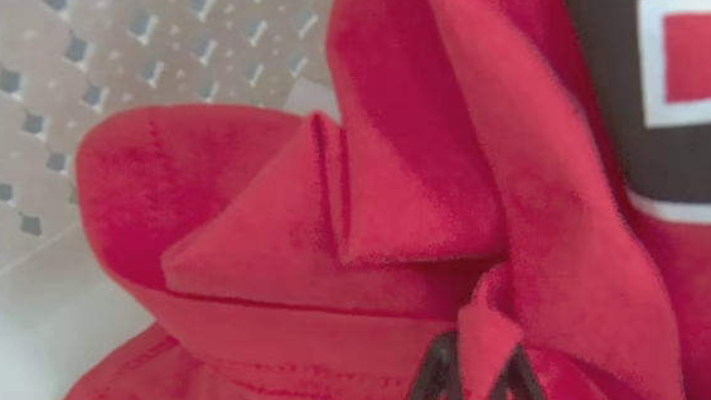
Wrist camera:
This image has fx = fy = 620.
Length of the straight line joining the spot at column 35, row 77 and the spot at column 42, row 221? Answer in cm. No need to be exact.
5 centimeters
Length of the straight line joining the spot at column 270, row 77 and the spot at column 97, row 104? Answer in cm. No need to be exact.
4 centimeters
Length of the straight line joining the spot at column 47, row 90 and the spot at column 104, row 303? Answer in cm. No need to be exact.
7 centimeters
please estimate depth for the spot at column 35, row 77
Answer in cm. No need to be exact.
12 centimeters
